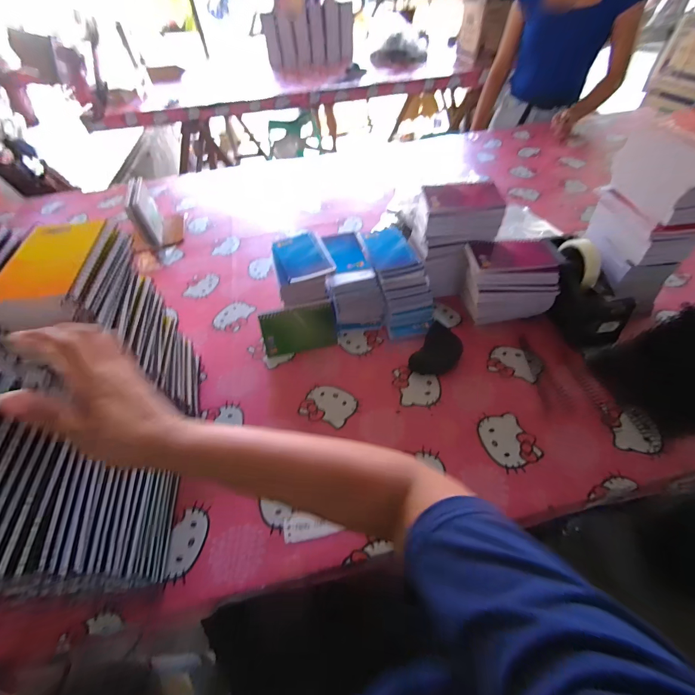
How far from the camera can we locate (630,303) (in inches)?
20.12

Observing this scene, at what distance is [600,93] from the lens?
114.9cm

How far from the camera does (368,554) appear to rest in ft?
1.32

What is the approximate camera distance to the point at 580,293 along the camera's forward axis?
56.2cm

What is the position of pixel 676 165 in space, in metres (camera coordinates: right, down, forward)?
(0.446, -0.247, 0.457)

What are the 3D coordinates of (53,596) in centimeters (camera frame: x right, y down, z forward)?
(-22.6, 19.1, 25.6)

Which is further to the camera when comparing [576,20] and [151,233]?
[576,20]

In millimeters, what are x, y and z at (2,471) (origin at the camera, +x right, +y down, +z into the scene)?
(-243, 87, 234)

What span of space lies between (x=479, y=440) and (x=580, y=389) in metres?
0.19

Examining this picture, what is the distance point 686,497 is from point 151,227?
65.16 inches

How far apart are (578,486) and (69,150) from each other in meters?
2.48

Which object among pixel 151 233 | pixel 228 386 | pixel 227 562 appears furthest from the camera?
pixel 151 233

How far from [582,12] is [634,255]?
3.738 feet

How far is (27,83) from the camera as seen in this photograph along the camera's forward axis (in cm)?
143.3

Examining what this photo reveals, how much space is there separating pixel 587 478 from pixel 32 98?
7.888 ft

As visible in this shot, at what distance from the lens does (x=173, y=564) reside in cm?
40.4

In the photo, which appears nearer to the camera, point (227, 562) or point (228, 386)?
point (227, 562)

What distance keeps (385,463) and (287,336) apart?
34.3 centimetres

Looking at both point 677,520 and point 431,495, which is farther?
point 677,520

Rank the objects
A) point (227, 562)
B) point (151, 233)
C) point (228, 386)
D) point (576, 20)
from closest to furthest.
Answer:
point (227, 562) → point (228, 386) → point (151, 233) → point (576, 20)

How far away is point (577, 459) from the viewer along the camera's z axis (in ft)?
1.48

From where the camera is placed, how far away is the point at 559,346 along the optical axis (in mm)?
580

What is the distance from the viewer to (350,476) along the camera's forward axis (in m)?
0.32
